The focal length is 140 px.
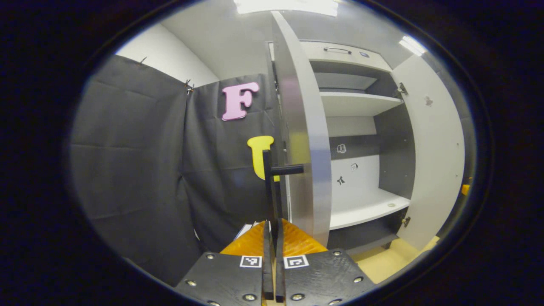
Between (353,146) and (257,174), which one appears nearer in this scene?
(353,146)

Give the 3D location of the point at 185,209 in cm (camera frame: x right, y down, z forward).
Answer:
(-68.6, 49.6, 87.6)

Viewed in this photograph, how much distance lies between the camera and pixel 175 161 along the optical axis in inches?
34.46

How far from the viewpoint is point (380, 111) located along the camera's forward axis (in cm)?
45.8

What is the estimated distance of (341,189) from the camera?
58.4 centimetres

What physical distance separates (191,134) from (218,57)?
5.972 feet

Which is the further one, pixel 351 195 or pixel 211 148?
pixel 211 148

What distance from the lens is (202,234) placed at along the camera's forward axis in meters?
0.92

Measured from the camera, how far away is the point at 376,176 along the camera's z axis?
0.57 metres

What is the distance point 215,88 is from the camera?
3.048 ft

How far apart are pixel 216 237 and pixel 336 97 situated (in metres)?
1.38

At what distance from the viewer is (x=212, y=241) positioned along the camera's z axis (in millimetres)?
931

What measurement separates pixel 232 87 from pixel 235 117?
30.3cm

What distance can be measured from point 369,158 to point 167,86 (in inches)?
60.21

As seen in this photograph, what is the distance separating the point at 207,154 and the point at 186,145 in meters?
0.20

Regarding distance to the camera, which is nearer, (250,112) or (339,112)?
(339,112)

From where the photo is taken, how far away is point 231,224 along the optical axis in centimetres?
93.5

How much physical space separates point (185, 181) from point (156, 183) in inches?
10.37

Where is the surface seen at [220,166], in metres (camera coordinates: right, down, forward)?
(-0.353, 0.089, 0.916)

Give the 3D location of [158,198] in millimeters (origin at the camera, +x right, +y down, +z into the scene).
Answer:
(-756, 330, 644)

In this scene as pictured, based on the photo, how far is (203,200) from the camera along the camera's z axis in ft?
3.00
